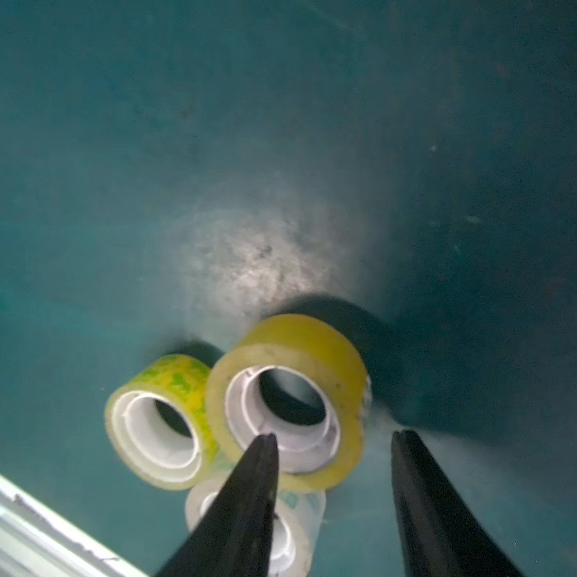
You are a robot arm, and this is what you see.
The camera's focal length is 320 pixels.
how far is the green-printed roll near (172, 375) off the gripper line vertically in the hand cam
In m, please. -> Up by 0.011 m
how far in front of the tool tip is the green-printed roll, along the approach
In m, please. -> Around 0.022 m
Could you tell me how far to the left or right the green-printed roll is from the fingers? In m, please. -> Left by 0.053 m
